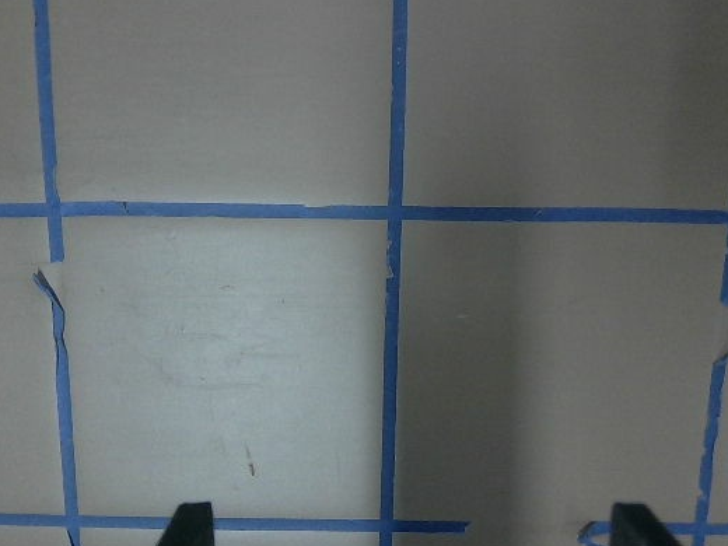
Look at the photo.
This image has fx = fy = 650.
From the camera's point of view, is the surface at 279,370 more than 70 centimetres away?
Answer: No.
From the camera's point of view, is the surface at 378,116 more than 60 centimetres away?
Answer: No.
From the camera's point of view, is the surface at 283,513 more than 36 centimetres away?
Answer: Yes.
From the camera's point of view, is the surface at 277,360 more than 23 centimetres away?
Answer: Yes.
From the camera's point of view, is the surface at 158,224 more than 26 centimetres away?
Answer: Yes.
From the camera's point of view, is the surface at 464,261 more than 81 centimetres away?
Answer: No.
